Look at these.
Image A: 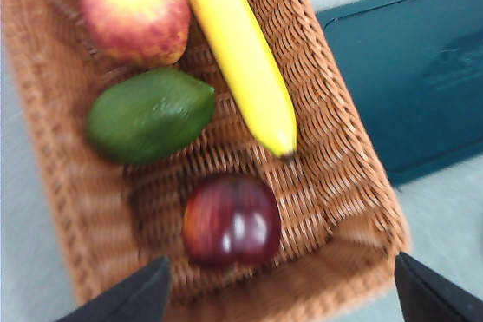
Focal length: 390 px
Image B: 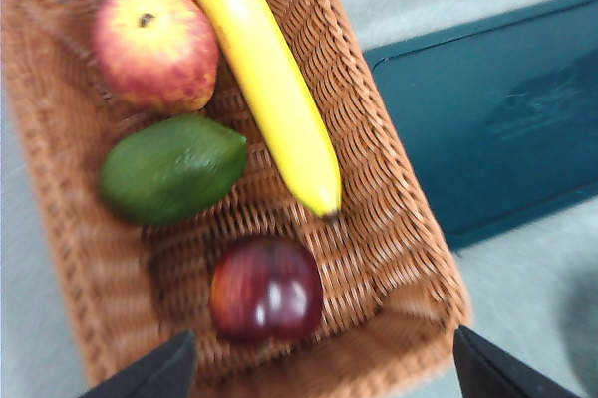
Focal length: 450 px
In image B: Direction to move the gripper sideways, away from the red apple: right.
